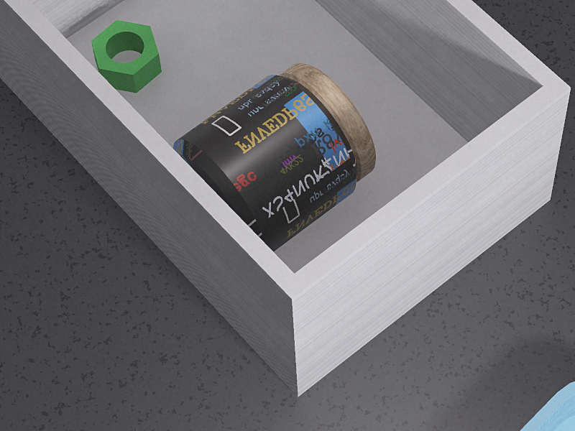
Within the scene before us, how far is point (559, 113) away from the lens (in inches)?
39.58

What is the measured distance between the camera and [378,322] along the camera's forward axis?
3.405 ft

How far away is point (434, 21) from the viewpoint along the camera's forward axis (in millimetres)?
1052

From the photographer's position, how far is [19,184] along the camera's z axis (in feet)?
3.65

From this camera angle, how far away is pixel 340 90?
1038 millimetres

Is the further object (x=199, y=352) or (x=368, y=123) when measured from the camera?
(x=368, y=123)

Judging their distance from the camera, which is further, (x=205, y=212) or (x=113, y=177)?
(x=113, y=177)

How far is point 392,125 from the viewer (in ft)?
3.68

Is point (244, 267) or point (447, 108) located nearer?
point (244, 267)

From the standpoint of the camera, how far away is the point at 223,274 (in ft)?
3.30

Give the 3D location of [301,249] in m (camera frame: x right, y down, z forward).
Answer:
(0.008, 0.020, 1.078)

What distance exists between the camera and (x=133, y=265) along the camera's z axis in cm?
108.0

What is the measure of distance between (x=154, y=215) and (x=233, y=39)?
163 mm

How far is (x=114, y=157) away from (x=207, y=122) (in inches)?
2.27

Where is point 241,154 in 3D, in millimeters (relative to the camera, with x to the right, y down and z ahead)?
(-26, -34, 1013)

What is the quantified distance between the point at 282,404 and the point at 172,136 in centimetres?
19.4

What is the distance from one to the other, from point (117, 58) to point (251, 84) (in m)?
0.09

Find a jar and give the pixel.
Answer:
(282, 151)
